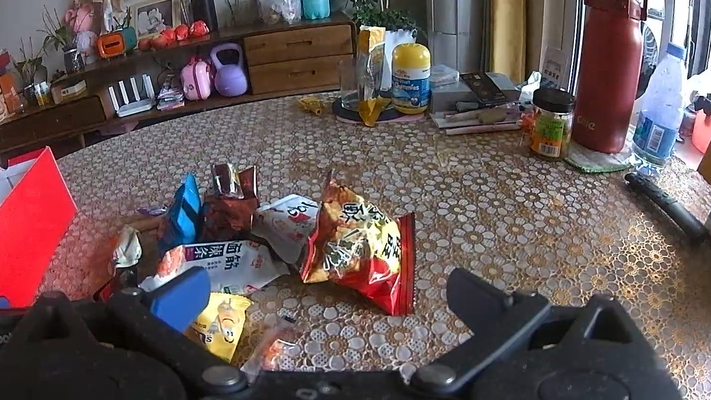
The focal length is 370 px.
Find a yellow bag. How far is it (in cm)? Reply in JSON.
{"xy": [221, 323], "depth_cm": 23.9}
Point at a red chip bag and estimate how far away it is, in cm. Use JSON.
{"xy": [360, 248], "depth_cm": 25.7}
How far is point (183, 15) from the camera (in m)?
1.705
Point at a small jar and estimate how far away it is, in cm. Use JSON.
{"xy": [551, 124], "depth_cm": 40.1}
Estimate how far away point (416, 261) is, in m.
0.313
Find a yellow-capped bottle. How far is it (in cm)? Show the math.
Location: (411, 80)
Opposite edges: (391, 78), (430, 78)
Size in pixels = 430 − 391 = 39 px
Real size ≈ 6.0 cm
Distance from the camera = focal length × real size ÷ size in pixels = 370 × 6.0 ÷ 39 = 56.9 cm
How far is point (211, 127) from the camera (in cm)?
61.2
